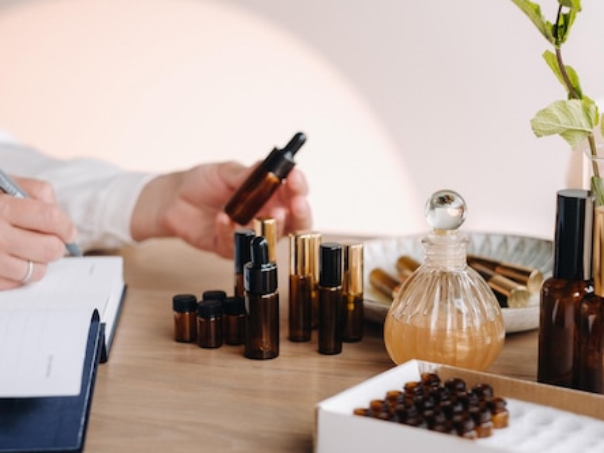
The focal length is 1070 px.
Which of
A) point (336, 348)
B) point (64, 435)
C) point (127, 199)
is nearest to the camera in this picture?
point (64, 435)

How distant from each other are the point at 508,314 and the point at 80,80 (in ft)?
6.38

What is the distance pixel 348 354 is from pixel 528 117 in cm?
147

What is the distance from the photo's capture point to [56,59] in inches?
107

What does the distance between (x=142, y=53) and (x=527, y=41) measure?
0.95 meters

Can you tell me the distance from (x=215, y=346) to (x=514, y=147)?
152 cm

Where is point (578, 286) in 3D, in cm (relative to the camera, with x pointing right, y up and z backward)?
(22, -5, -83)

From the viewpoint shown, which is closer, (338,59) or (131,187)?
(131,187)

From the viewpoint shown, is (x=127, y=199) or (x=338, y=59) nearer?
(x=127, y=199)

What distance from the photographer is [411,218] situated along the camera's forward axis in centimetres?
255

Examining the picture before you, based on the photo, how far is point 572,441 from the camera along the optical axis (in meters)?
0.70

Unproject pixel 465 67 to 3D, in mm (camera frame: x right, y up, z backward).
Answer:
(365, 354, -2371)

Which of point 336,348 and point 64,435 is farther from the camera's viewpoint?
point 336,348

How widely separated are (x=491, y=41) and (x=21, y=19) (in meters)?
1.20

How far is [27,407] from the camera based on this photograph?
32.0 inches

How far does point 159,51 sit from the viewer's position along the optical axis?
8.64 feet

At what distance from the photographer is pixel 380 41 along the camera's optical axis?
95.6 inches

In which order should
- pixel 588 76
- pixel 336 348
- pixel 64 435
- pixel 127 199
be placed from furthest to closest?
pixel 588 76, pixel 127 199, pixel 336 348, pixel 64 435

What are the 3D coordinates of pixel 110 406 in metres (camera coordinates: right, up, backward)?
(-0.15, -0.14, -0.85)

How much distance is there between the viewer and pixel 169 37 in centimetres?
261

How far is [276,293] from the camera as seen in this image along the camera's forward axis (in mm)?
948

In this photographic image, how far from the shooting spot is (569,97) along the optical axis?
0.89 meters

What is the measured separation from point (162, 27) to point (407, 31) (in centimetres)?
62
